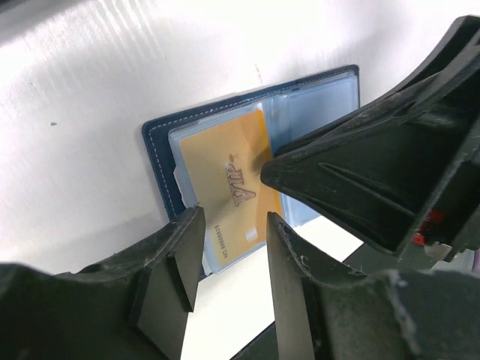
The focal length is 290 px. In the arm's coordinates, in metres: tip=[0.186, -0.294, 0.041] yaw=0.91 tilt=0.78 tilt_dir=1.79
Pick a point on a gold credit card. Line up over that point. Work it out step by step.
Gold credit card: at (226, 155)
Going straight down, the gripper lands at: (214, 200)
Offset right in the picture ~ 0.008 m
Offset up in the picture ~ 0.025 m
Picture right, in the arm's axes = (cos(yaw), sin(yaw)) = (cos(0.91), sin(0.91)) = (0.614, 0.790)
Picture up, in the arm's axes = (-sin(yaw), cos(yaw)) = (-0.790, 0.614)
Move = offset right * picture right + offset up * picture up = 0.008 * (0.614, 0.790) + 0.025 * (-0.790, 0.614) = (-0.015, 0.022) m
Target = tip + move = (0.186, -0.294) + (-0.015, 0.022) = (0.171, -0.272) m
Length of the move = sqrt((-0.015)**2 + 0.022**2) = 0.027 m
Lined up already (within 0.02 m)? 0.027 >= 0.02, so no
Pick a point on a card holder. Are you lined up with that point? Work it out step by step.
Card holder: at (297, 106)
Going straight down, the gripper lands at: (214, 200)
Offset right in the picture ~ 0.062 m
Offset up in the picture ~ 0.049 m
Picture right, in the arm's axes = (cos(yaw), sin(yaw)) = (cos(0.91), sin(0.91)) = (0.614, 0.790)
Picture up, in the arm's axes = (-sin(yaw), cos(yaw)) = (-0.790, 0.614)
Move = offset right * picture right + offset up * picture up = 0.062 * (0.614, 0.790) + 0.049 * (-0.790, 0.614) = (-0.001, 0.079) m
Target = tip + move = (0.186, -0.294) + (-0.001, 0.079) = (0.185, -0.215) m
Length of the move = sqrt((-0.001)**2 + 0.079**2) = 0.079 m
Lined up (within 0.02 m)? 0.079 >= 0.02, so no
